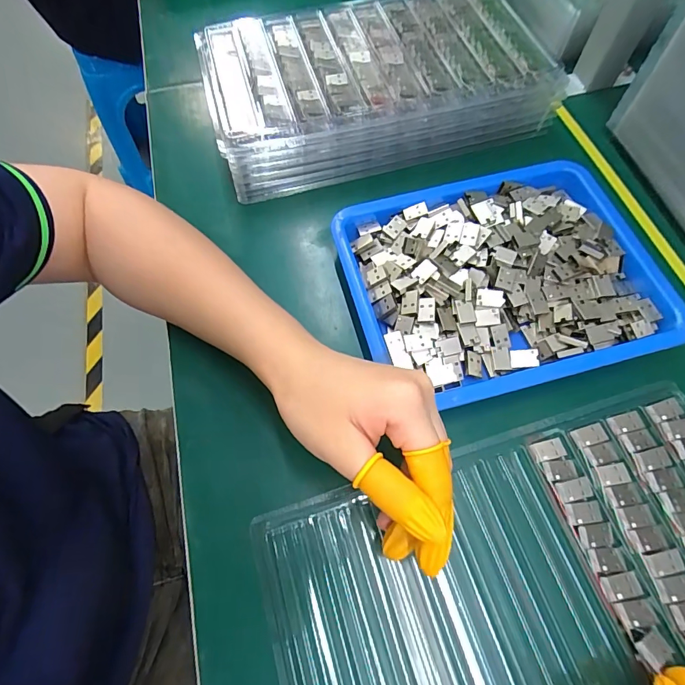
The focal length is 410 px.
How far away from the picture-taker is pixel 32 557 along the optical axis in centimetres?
25.2

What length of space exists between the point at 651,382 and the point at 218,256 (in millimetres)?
311

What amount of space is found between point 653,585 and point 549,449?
3.34 inches

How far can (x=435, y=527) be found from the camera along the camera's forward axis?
17.7 centimetres

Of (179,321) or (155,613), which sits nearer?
(179,321)

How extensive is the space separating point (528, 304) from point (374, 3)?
315 mm

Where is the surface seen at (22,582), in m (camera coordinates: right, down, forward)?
(-0.188, 0.141, 0.243)

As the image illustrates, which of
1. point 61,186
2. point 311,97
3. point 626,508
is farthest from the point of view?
point 311,97

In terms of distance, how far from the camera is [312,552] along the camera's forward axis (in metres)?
0.249

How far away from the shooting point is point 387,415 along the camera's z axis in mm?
188

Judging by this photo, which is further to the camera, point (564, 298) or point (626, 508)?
point (564, 298)

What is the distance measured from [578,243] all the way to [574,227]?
0.022 metres

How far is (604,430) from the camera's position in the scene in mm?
267

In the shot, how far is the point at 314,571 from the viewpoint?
0.812 feet

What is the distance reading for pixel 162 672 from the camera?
1.194 ft

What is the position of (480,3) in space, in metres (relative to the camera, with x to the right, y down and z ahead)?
(0.130, -0.321, 0.387)

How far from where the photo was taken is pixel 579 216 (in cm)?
32.4

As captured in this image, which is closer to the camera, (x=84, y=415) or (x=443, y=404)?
(x=443, y=404)

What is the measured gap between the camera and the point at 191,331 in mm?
285

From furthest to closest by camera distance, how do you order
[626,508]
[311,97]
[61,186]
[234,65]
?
1. [234,65]
2. [311,97]
3. [61,186]
4. [626,508]

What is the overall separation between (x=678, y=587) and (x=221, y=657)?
254 mm

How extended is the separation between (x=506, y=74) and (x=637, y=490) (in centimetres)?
33.6

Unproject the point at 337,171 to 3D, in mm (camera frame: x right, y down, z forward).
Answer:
(-4, -151, 362)
